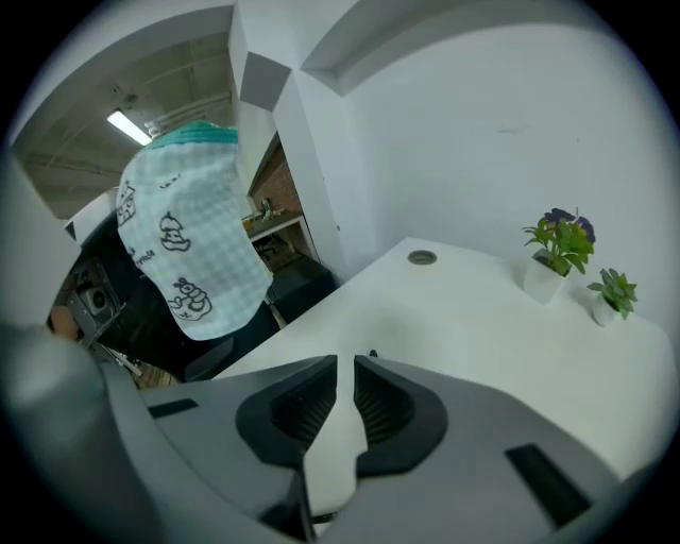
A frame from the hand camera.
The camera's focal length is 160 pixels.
Where along the depth axis is the spot at pixel (266, 244), counting from the camera?
a. 3.437 m
b. 1.824 m
c. 6.475 m
a.
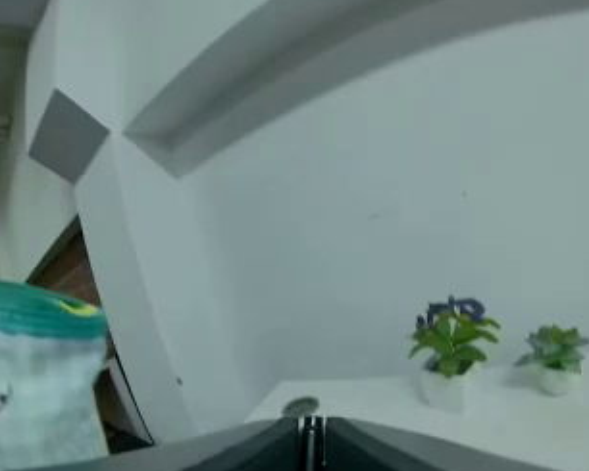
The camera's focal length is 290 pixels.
Where along the depth axis is the spot at pixel (360, 104), counting from the camera?
a. 0.579 m
b. 0.328 m
c. 0.185 m
d. 1.023 m
a.
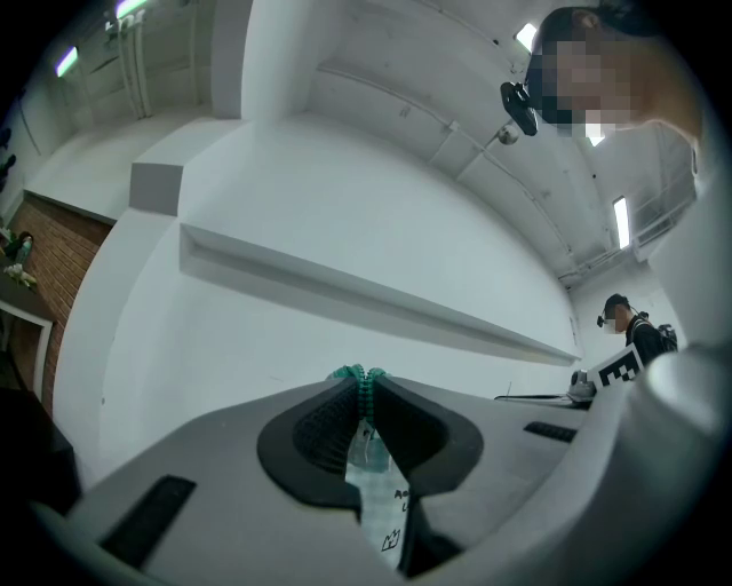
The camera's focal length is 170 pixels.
Where along the depth axis is the spot at pixel (456, 161), counting from the camera?
a. 1.444 m
b. 0.329 m
c. 0.690 m
a.
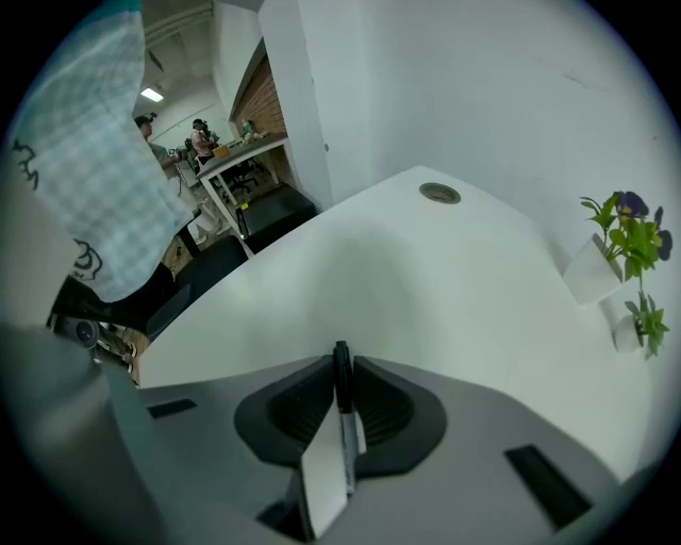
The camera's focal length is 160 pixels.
Where along the depth axis is the black pen at pixel (342, 396), counting from the camera?
a. 0.560 m
b. 0.097 m
c. 0.174 m
d. 0.312 m
b.
